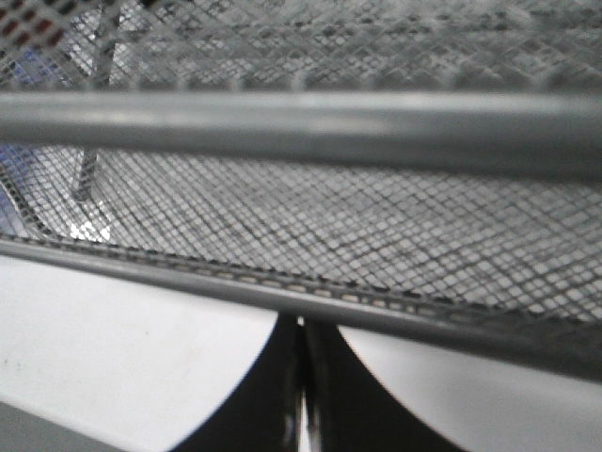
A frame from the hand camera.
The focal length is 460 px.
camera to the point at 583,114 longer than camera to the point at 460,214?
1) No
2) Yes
1) No
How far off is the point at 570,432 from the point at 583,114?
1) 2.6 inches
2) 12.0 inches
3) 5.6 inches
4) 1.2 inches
3) 5.6 inches
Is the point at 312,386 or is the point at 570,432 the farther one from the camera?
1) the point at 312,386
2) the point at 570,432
2) the point at 570,432
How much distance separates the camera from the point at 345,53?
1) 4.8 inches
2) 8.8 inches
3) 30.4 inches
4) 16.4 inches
2) 8.8 inches
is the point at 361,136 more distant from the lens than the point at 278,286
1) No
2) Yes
1) No
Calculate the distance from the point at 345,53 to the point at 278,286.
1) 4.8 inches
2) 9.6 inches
1) 4.8 inches
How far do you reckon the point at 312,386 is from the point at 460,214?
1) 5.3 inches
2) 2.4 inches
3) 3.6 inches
1) 5.3 inches
